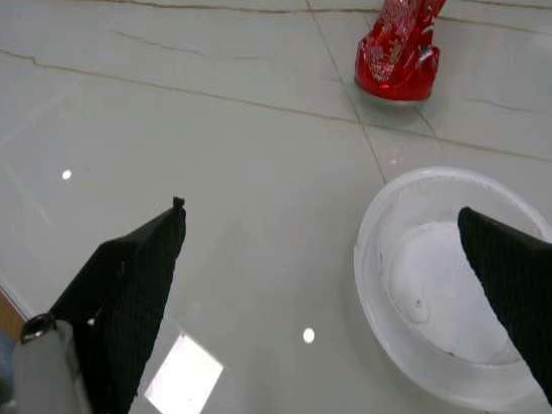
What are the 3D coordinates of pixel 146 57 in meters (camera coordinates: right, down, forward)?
(-0.112, -0.097, 0.286)

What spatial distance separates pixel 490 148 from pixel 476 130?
1.4 centimetres

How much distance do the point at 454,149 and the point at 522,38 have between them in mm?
118

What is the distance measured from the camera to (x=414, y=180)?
0.171 metres

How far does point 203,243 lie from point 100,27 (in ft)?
0.788

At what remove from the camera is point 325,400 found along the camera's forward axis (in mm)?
137

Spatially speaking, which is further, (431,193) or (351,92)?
(351,92)

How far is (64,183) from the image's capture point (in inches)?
8.69

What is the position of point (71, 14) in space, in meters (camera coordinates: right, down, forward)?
(-0.211, -0.150, 0.343)

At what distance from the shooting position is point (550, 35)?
243 mm

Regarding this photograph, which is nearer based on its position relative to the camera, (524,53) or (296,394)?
(296,394)

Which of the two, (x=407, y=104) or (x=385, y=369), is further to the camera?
(x=407, y=104)

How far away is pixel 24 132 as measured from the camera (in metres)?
0.254

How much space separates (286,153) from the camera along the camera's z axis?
8.33 inches

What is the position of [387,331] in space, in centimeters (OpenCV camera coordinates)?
(4.7, 3.9, 13.4)

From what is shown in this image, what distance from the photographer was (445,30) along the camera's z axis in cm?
26.0

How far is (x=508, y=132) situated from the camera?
0.199 m

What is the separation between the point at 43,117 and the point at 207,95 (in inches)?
5.15

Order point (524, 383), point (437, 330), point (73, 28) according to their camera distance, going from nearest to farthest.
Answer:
point (524, 383)
point (437, 330)
point (73, 28)

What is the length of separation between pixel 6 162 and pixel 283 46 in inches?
8.50

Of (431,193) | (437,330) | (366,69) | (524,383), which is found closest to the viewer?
(524,383)

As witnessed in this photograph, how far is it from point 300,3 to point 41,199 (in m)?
0.241

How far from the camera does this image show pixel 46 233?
20.1 centimetres
